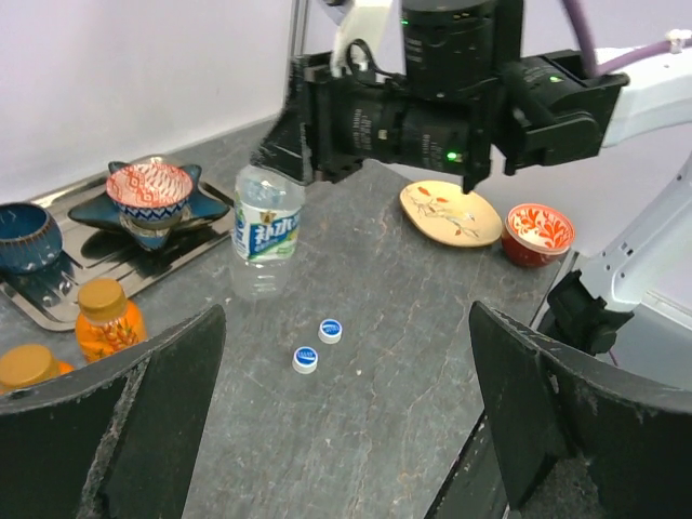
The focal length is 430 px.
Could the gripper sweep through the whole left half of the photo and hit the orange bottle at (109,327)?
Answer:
yes
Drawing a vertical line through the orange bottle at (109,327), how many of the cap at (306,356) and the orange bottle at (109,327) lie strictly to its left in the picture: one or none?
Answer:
none
